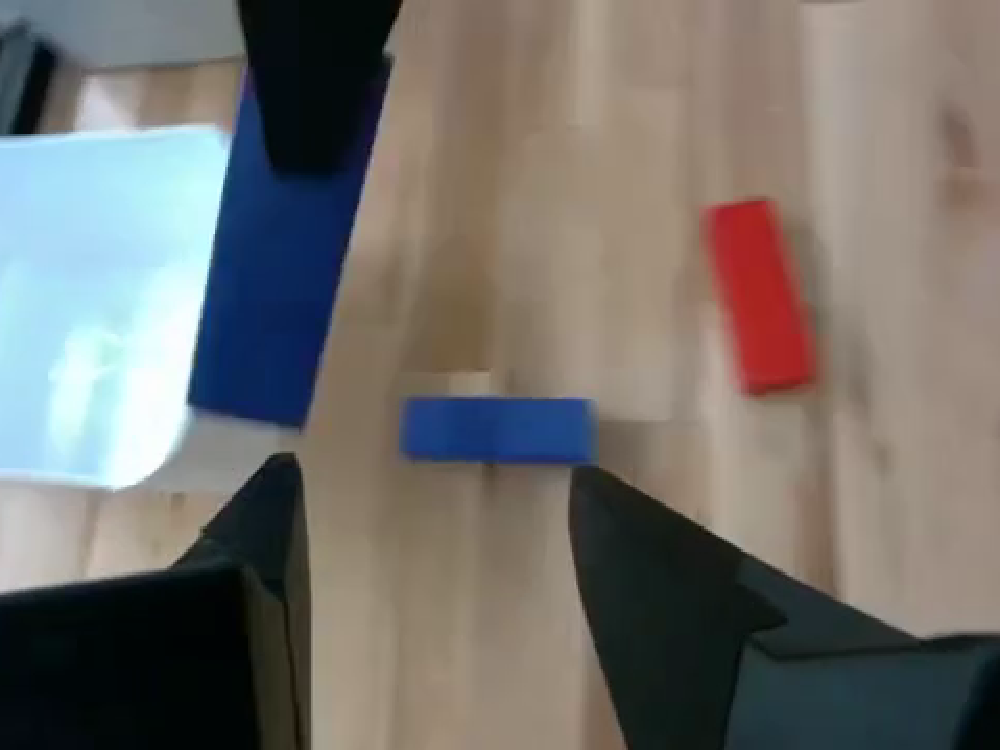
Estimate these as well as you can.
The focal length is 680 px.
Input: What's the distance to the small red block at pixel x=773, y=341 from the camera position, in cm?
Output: Roughly 25.0 cm
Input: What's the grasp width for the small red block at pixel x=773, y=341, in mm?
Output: Roughly 26 mm
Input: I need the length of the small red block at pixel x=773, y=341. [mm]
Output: Roughly 76 mm
